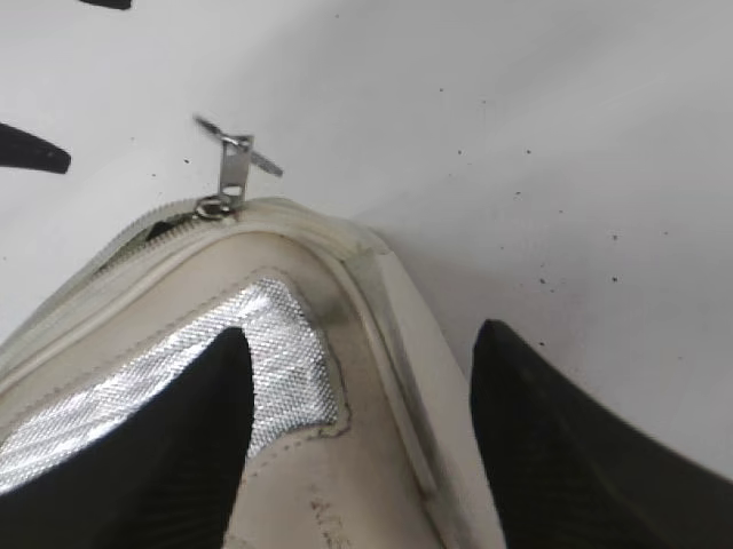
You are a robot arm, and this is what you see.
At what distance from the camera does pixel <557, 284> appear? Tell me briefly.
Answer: It's about 227 millimetres away.
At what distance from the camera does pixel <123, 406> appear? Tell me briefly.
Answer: It's about 183 millimetres away.
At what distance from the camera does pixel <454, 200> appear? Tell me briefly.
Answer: It's about 237 millimetres away.
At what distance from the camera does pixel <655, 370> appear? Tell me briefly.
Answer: It's about 219 millimetres away.
